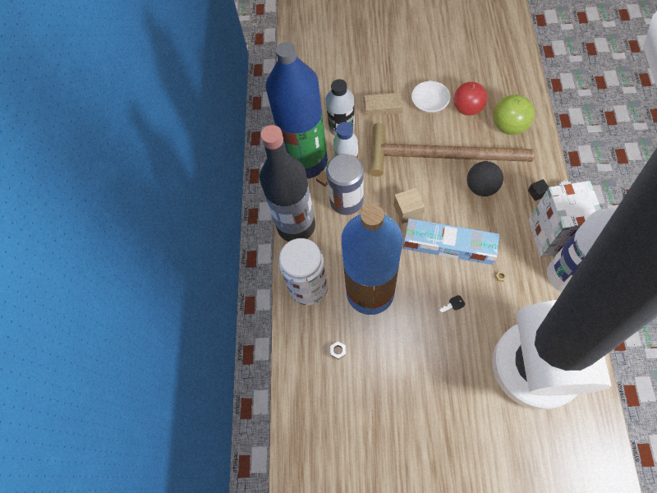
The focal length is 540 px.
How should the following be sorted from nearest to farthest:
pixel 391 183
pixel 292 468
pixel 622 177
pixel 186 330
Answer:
pixel 292 468
pixel 391 183
pixel 186 330
pixel 622 177

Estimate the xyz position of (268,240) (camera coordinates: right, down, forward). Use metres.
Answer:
(-0.203, -0.021, 1.845)

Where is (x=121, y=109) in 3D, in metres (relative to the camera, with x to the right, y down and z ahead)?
(-0.355, -0.235, 0.930)

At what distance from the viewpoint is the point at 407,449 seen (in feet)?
2.879

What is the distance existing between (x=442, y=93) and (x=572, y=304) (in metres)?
0.692

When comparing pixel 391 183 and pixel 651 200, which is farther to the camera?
pixel 391 183

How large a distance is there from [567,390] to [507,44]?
2.546 feet

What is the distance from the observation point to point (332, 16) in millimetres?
1260

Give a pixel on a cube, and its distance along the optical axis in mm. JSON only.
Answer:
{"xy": [409, 205], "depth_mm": 1004}

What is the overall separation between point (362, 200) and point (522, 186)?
0.315m

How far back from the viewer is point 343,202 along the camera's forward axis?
3.284 ft

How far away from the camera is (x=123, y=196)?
0.920 metres

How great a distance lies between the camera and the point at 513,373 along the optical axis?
880 mm

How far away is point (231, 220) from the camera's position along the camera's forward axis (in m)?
1.725

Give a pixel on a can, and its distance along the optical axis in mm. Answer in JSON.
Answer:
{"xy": [345, 183], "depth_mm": 942}

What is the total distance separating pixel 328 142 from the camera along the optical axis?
3.681 feet

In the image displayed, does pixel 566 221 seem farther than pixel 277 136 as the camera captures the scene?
Yes

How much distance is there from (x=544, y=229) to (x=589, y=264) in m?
0.484

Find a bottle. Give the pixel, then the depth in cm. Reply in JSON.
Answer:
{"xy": [298, 109], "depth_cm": 88.9}

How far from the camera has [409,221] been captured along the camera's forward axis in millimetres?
997
